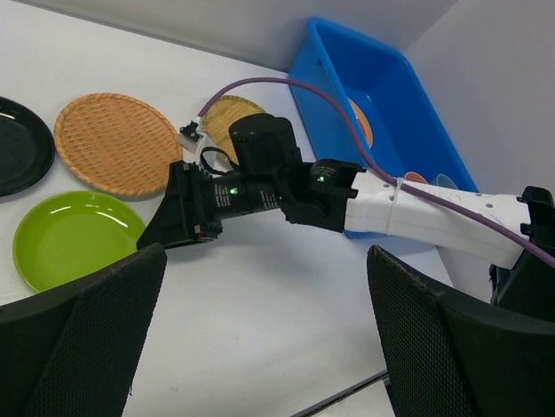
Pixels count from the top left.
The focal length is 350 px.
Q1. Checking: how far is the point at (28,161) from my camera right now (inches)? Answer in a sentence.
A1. The range from the camera to the point at (28,161) is 17.2 inches.

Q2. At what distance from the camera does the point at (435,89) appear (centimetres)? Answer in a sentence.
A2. The estimated depth of the point at (435,89) from the camera is 89.8 centimetres.

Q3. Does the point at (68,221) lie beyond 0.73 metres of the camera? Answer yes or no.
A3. No

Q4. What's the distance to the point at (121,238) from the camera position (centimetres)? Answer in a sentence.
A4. Along the camera's viewing axis, the point at (121,238) is 46.6 centimetres out.

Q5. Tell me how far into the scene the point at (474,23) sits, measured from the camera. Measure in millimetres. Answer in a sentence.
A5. The point at (474,23) lies at roughly 817 millimetres from the camera.

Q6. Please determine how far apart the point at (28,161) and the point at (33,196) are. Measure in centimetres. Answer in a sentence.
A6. The actual distance between the point at (28,161) and the point at (33,196) is close to 4.5 centimetres.

